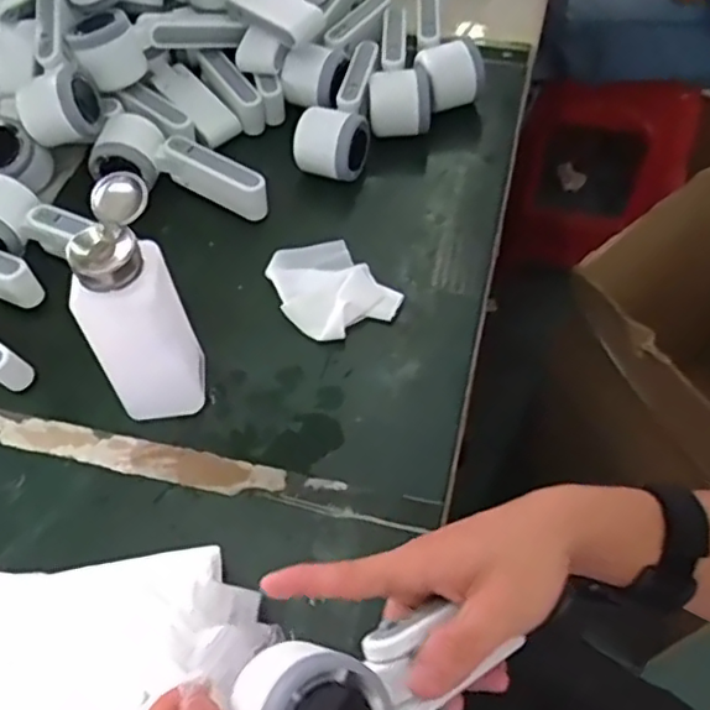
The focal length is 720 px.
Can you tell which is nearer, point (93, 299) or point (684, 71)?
point (93, 299)

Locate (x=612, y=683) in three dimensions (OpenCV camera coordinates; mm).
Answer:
(214, 272, 599)

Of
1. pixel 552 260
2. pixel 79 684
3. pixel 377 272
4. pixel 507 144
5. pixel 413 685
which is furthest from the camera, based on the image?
pixel 552 260

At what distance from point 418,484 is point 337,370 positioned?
116 mm

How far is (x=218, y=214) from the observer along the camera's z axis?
658mm

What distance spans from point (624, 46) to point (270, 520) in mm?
927

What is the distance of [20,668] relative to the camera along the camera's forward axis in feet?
1.36

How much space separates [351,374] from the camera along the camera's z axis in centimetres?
56.7

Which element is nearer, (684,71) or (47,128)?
(47,128)

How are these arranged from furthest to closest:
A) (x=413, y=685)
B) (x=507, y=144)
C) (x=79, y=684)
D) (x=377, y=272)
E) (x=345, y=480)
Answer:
1. (x=507, y=144)
2. (x=377, y=272)
3. (x=345, y=480)
4. (x=79, y=684)
5. (x=413, y=685)

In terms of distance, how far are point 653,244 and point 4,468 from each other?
0.84 m

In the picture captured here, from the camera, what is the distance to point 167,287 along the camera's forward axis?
0.49 metres

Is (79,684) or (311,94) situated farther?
(311,94)

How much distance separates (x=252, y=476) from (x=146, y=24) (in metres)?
0.43

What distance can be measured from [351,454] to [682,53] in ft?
2.88

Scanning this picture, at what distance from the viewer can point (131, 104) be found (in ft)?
2.24

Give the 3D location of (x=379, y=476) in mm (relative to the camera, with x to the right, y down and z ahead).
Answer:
(17, 87, 514)

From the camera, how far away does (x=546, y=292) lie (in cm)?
146.3

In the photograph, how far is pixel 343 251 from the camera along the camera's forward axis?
62.5cm

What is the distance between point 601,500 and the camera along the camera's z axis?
390 mm

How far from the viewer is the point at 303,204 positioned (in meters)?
0.66

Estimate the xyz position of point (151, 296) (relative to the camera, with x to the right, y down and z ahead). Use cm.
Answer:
(-12.6, -3.6, 44.9)
